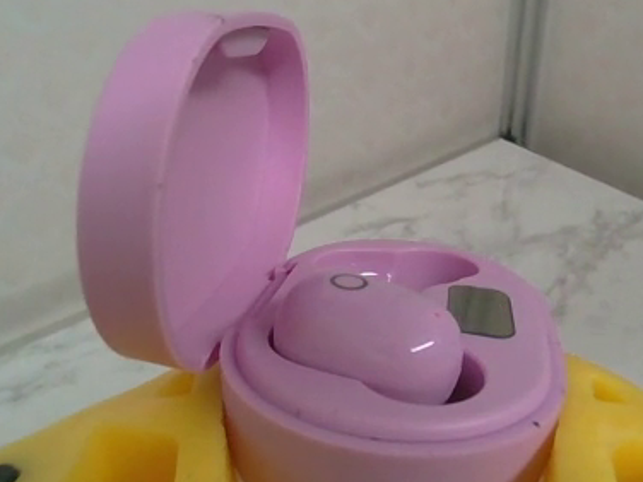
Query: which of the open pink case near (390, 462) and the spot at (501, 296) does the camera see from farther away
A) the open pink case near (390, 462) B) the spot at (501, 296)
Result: B) the spot at (501, 296)
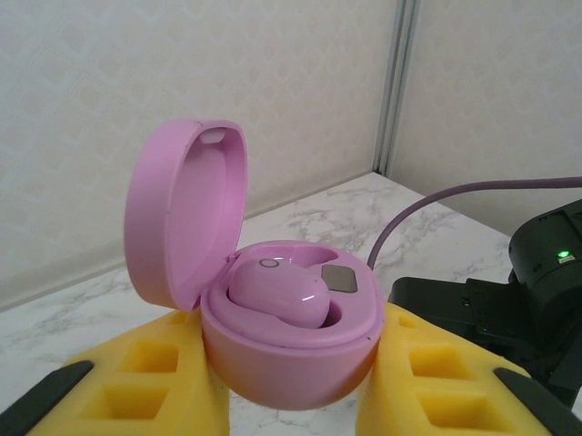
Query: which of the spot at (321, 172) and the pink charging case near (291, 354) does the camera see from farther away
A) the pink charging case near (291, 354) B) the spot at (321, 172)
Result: B) the spot at (321, 172)
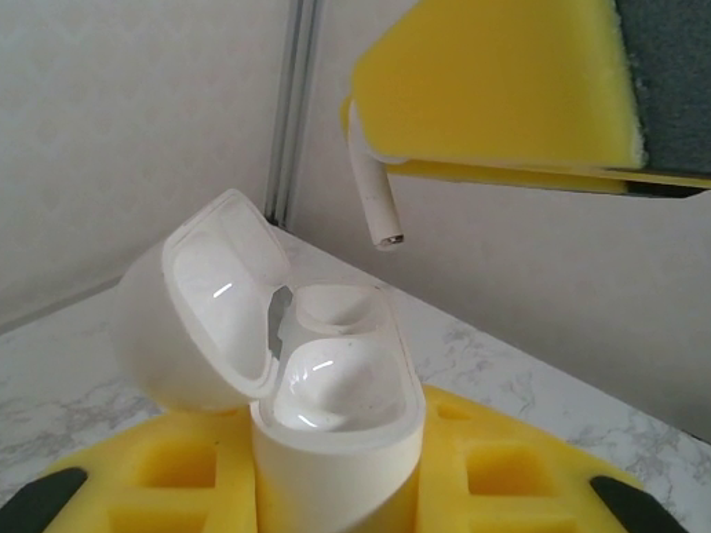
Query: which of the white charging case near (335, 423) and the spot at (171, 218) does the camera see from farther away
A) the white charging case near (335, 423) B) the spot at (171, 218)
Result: B) the spot at (171, 218)
